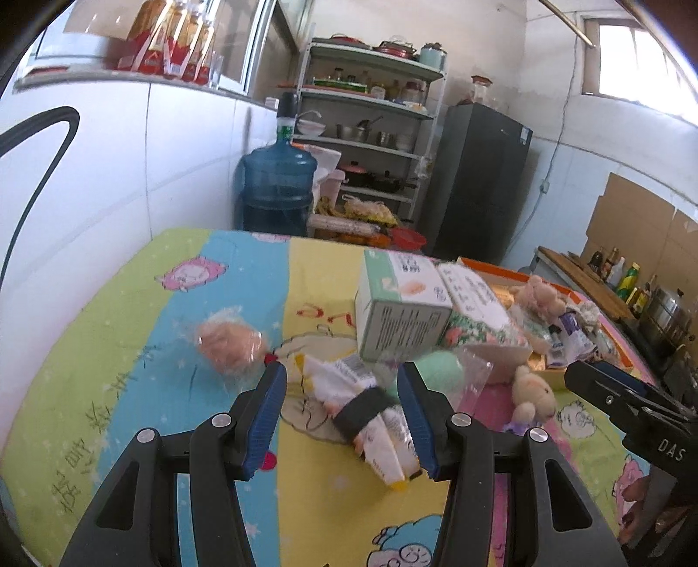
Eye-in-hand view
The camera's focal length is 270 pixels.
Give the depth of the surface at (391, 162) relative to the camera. 201 cm.
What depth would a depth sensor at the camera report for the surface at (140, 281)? 26 cm.
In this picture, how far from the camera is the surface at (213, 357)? 17 cm.
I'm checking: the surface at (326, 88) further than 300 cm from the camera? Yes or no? No.
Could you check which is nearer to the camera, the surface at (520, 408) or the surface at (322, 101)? The surface at (520, 408).
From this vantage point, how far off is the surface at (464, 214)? 180 cm.
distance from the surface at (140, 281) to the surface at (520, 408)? 41 cm.
